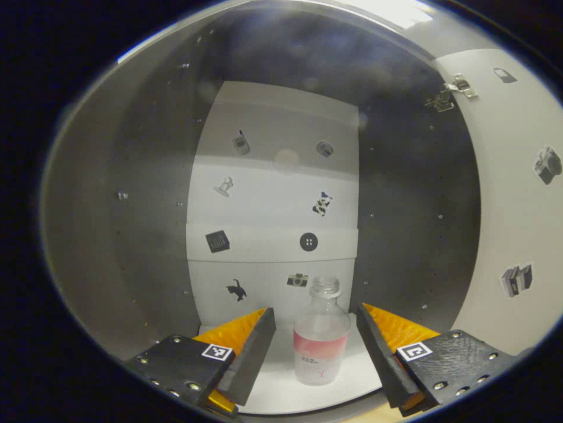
What's the distance to the point at (434,320) from the camera position (metres)? Round it. Just the number.
Answer:
0.17
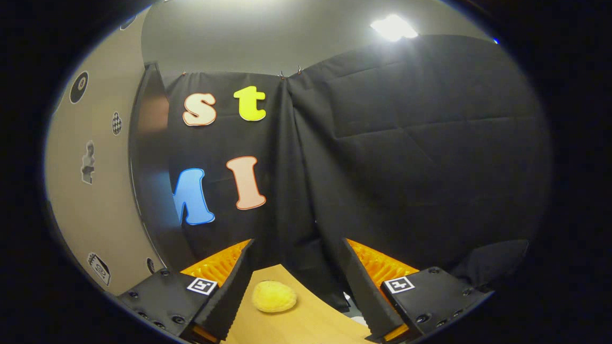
What's the distance to the point at (406,277) from the camera position (metres)? Round it. Just the number.
Answer:
0.07
